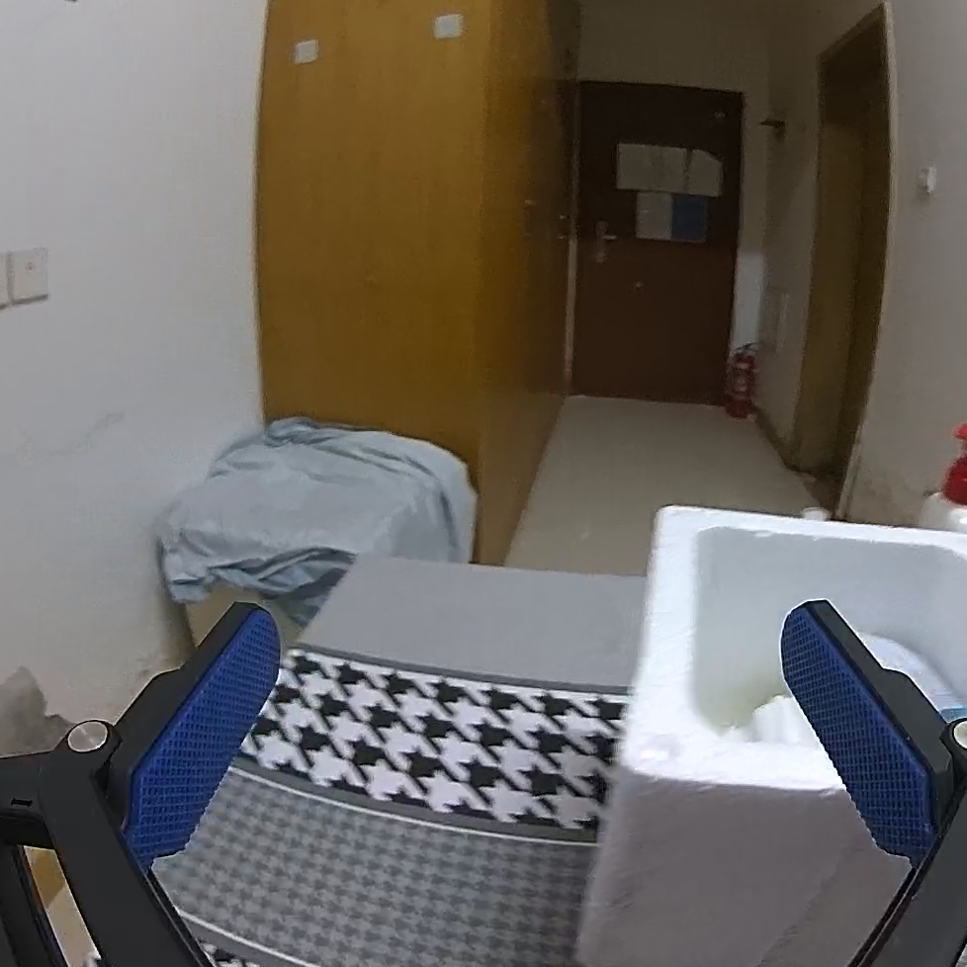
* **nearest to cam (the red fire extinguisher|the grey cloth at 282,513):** The grey cloth
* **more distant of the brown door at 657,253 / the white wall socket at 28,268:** The brown door
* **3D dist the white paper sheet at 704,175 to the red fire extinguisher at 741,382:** 1.317 m
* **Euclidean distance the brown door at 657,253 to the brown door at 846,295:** 1.425 m
